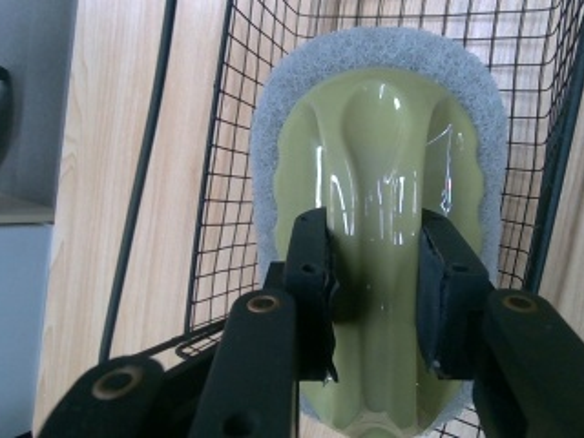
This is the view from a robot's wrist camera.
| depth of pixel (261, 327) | 6.6cm. |
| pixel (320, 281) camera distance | 7.5cm. |
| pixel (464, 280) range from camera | 7.2cm. |
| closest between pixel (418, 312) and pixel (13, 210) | Pixel (418, 312). |
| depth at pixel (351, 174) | 8.9cm. |
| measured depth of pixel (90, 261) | 36.7cm. |
